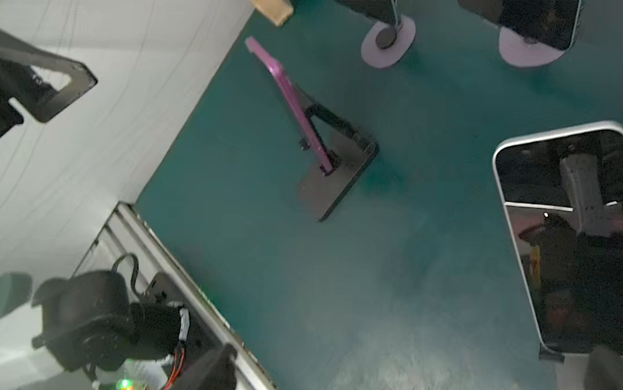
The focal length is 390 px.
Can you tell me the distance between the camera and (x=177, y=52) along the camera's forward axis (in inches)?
30.88

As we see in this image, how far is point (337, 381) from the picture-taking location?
425 mm

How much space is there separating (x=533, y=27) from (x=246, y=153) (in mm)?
451

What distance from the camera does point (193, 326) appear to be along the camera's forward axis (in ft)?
1.91

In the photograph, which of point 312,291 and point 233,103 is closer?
point 312,291

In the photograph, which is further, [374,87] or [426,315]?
[374,87]

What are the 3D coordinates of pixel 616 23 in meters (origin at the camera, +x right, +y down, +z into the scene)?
(0.307, -0.162, 0.325)

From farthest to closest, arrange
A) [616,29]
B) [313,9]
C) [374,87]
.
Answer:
[313,9] → [374,87] → [616,29]

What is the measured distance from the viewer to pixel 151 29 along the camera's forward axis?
74.7 cm

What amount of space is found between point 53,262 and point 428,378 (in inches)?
27.50

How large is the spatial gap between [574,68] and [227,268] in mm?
492

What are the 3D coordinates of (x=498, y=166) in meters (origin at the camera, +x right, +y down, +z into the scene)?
(0.107, -0.014, 0.207)

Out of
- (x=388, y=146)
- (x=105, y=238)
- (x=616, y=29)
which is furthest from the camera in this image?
(x=105, y=238)

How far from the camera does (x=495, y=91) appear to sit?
39.5 cm

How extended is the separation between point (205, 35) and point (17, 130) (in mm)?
312

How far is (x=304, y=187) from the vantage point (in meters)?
0.53

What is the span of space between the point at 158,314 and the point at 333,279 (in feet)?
0.77

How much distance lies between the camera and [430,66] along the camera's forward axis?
18.30 inches

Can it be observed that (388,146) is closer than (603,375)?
No

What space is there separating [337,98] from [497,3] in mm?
260

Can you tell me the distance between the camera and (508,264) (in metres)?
0.34

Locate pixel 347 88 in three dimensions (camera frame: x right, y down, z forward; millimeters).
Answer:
(54, -143, 551)

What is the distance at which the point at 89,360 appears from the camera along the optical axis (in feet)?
1.64
